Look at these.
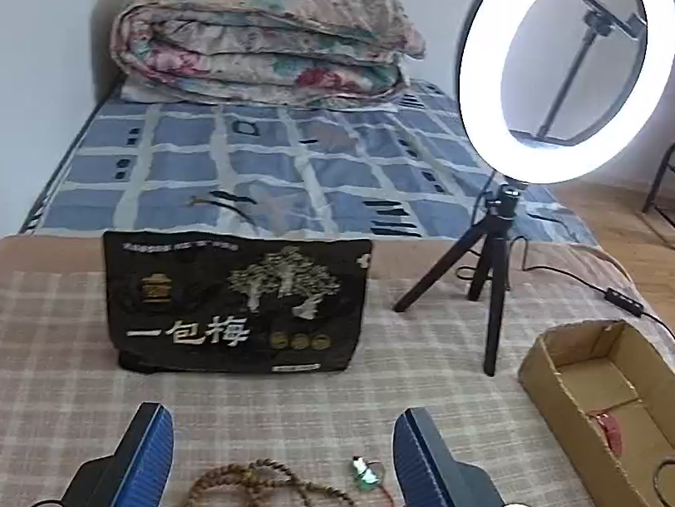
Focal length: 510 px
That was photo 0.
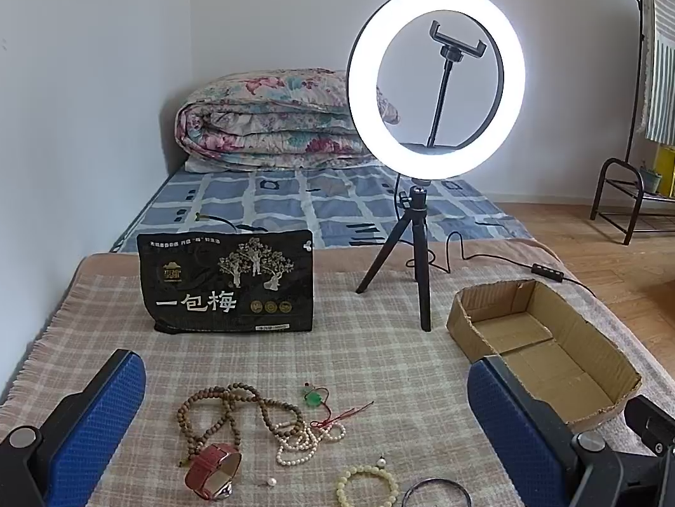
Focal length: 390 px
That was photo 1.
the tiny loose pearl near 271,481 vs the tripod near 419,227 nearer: the tiny loose pearl
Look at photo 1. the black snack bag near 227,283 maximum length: 236 mm
